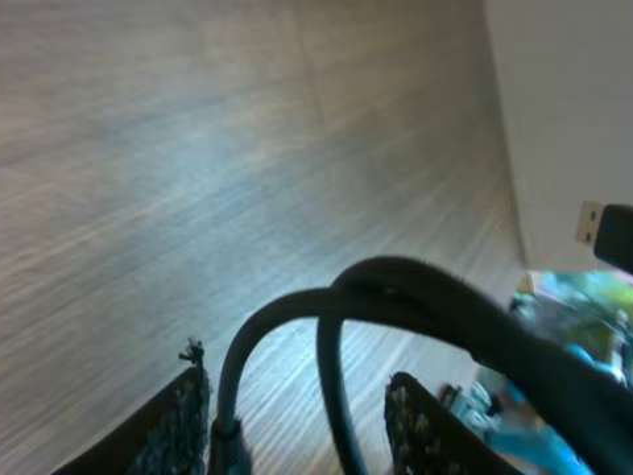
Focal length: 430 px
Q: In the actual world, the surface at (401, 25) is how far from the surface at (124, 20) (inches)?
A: 12.7 in
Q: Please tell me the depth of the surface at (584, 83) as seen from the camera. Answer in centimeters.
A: 63.8 cm
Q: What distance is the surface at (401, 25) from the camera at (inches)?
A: 18.1 in
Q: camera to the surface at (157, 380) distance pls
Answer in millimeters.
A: 237 mm
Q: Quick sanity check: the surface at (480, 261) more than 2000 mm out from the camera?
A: no
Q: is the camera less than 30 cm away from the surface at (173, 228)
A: yes
